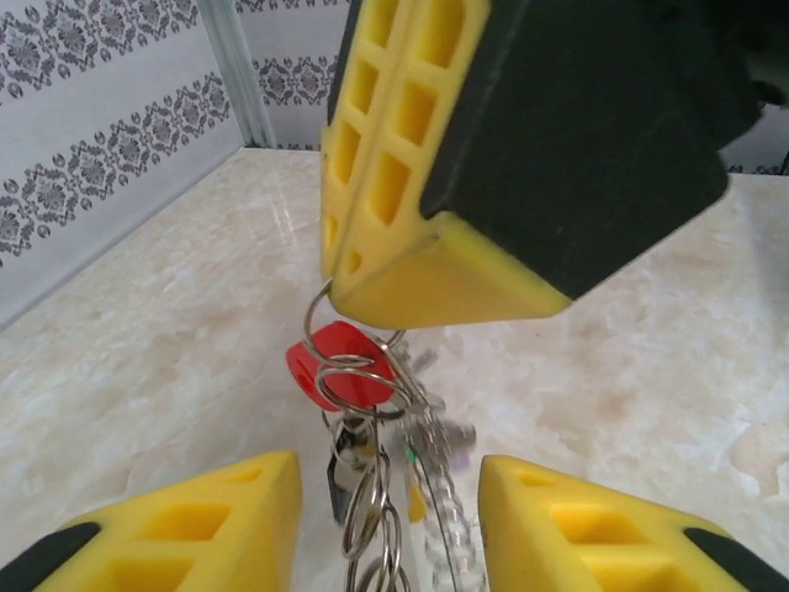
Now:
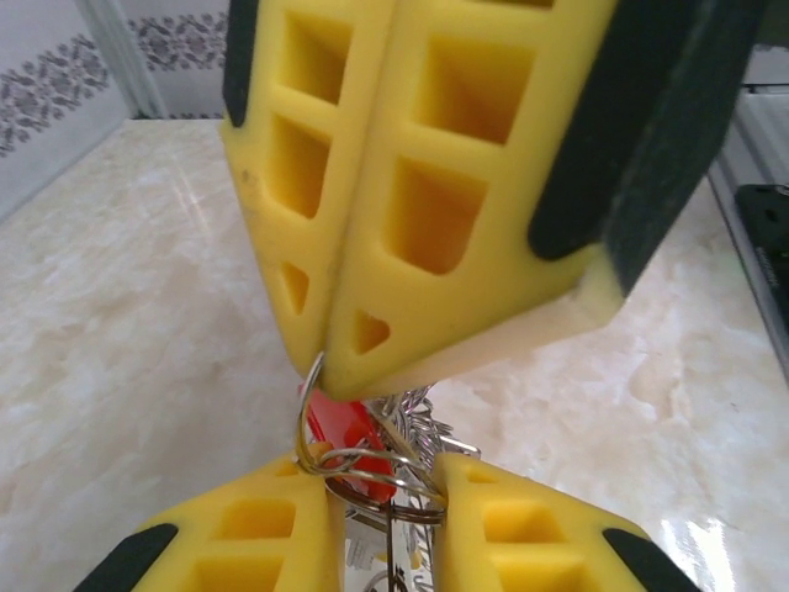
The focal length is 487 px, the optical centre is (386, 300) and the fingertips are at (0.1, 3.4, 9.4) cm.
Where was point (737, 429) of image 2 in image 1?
out of view
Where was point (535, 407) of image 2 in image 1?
[624, 463]
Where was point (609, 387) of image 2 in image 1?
[706, 453]
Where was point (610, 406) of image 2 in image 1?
[707, 473]
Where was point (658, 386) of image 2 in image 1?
[763, 459]
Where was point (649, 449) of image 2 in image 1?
[749, 524]
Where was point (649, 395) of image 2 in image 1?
[751, 467]
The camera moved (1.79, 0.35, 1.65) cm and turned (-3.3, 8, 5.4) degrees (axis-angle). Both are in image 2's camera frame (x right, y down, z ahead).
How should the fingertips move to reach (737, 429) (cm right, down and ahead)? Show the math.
In image 1: out of view, so can't triangulate
Estimated depth ≈ 26.7 cm
Right of the camera ≈ 19.6 cm
Down from the camera ≈ 7.2 cm
From the fingertips = (right, down, depth) − fingertips = (19.6, 7.2, 26.7) − (0.1, 3.4, 9.4) = (19.5, 3.8, 17.3) cm
Between the fingers? no
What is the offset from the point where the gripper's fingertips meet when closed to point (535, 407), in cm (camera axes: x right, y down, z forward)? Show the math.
In image 1: (624, 463)
Lens distortion: small, but the point shifts too little to triangulate reliably
Estimated depth ≈ 29.2 cm
Right of the camera = (x − centre x) × depth ÷ focal length = (535 − 386) × 29.2 ÷ 487 = 8.9 cm
Down from the camera = (y − centre y) × depth ÷ focal length = (407 − 300) × 29.2 ÷ 487 = 6.4 cm
From the fingertips = (right, down, depth) − fingertips = (8.9, 6.4, 29.2) − (0.1, 3.4, 9.4) = (8.8, 3.0, 19.8) cm
Between the fingers? no
